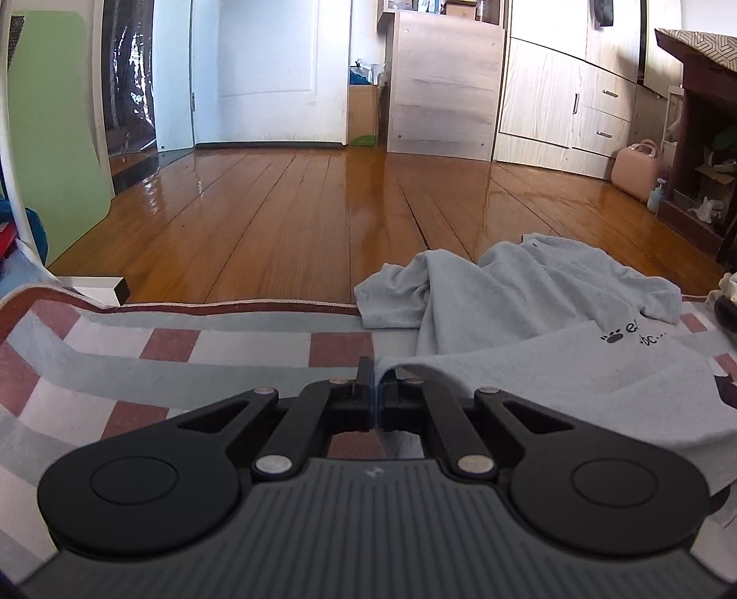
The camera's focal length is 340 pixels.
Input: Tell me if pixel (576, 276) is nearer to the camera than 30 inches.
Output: yes
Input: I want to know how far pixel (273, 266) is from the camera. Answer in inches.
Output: 21.0 inches.
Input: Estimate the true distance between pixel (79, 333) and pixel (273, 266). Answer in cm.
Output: I'd say 33.0 centimeters.
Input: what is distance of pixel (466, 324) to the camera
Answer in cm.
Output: The depth is 40.7 centimeters.
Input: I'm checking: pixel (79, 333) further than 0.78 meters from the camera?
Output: no
